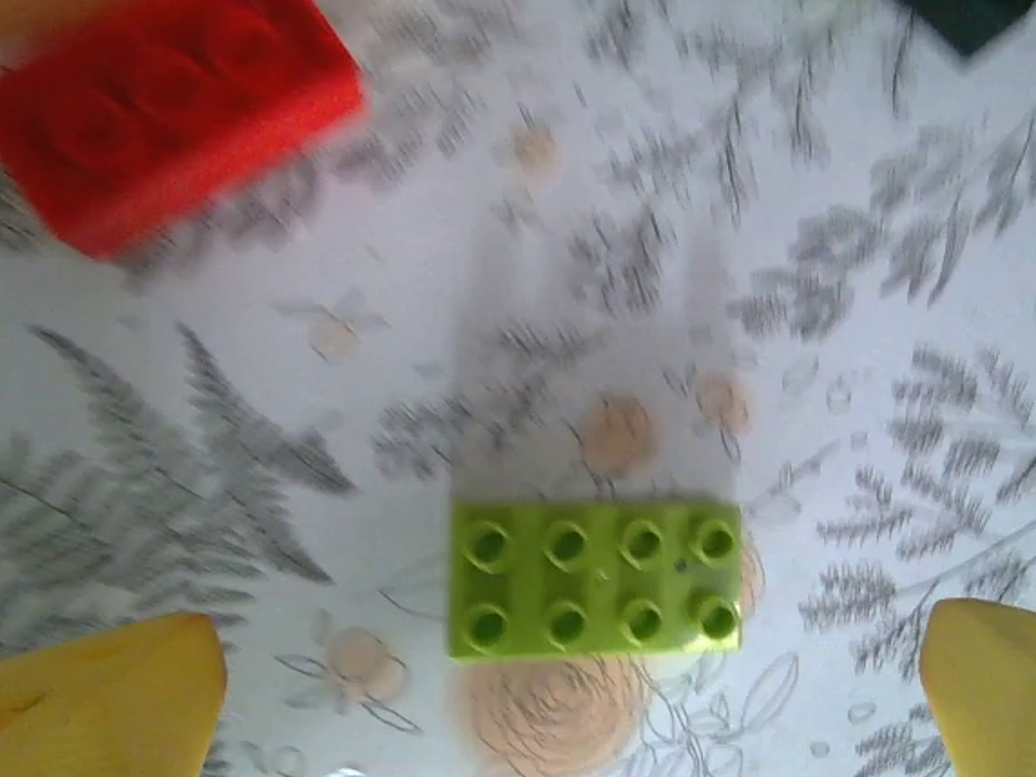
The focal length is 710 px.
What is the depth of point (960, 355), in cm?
17.9
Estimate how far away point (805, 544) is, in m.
0.17
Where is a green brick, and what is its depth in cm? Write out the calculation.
Pixel: (596, 578)
Edge pixels: (450, 580), (743, 580)
Size in the image = 743 - 450 = 293 px
Actual size ≈ 6.3 cm
Depth = focal length × actual size / size in the image = 710 × 6.3 / 293 = 15.3 cm
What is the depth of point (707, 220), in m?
0.17
